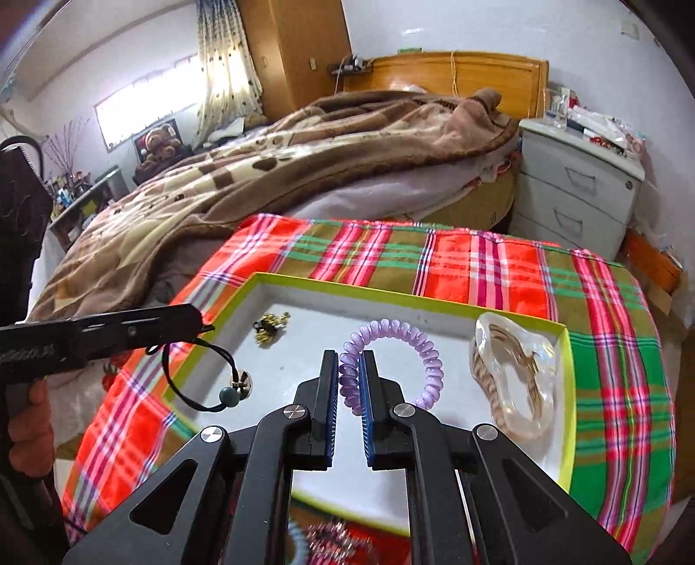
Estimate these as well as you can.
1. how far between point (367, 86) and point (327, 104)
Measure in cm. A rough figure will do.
~57 centimeters
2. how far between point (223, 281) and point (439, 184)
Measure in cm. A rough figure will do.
~48 centimeters
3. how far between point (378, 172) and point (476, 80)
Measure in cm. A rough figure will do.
~93 centimeters
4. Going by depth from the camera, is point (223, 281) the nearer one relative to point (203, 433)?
no
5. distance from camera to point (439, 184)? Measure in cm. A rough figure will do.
~53 centimeters
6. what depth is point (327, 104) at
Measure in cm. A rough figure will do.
~110 centimeters
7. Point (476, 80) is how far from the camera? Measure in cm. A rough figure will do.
~80 centimeters
